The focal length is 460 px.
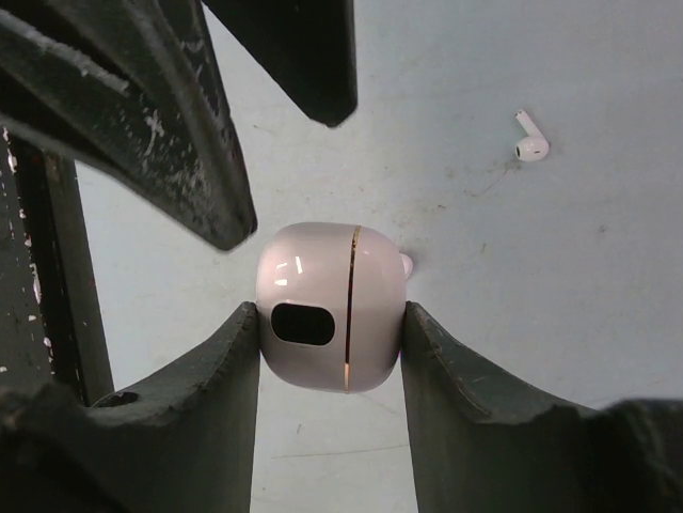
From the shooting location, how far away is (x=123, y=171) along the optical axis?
0.09 metres

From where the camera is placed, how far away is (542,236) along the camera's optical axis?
0.950 feet

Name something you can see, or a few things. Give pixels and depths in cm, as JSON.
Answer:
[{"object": "charging case", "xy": [332, 308], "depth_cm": 12.8}, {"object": "table", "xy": [625, 322], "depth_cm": 29.8}]

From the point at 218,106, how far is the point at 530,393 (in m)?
0.07

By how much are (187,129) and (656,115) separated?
0.31 metres

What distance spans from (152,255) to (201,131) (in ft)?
0.73

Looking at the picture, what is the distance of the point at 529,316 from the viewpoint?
295mm

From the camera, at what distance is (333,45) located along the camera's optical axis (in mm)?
121

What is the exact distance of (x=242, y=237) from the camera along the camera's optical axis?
0.10m

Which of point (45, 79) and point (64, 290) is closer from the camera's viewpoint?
point (45, 79)

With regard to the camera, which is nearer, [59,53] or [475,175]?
[59,53]

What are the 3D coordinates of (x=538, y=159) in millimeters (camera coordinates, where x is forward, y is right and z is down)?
(276, 118, -58)

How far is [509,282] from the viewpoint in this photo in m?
0.29

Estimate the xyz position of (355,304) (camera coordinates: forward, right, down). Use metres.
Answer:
(0.128, 0.004, 0.013)

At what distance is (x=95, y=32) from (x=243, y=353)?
7.0cm

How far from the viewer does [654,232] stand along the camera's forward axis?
292mm

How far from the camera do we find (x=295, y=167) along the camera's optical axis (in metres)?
0.28

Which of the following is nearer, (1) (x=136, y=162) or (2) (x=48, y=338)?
(1) (x=136, y=162)
